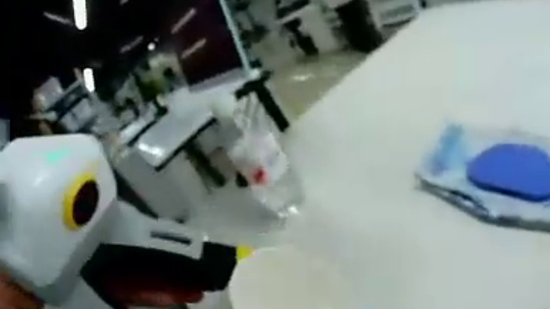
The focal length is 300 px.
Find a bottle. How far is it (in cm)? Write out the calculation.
Position in the image: (255, 153)
Endpoints: (237, 169), (279, 143)
Span in pixels = sqrt((279 - 237)^2 + (169 - 143)^2) = 49 px
Physical span ≈ 5.9 cm
Depth = focal length * physical span / span in pixels = 300 * 5.9 / 49 = 36.1 cm
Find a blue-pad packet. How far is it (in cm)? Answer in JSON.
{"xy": [455, 160], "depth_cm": 28.2}
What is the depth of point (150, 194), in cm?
178.3
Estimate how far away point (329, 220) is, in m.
0.352
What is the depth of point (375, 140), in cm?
42.6
